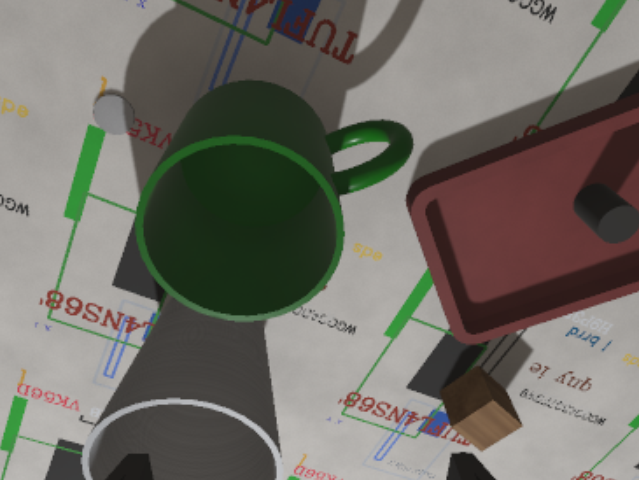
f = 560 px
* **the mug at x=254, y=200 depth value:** 30.5 centimetres.
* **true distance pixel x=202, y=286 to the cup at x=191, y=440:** 11.5 centimetres.
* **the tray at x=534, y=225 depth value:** 32.1 centimetres.
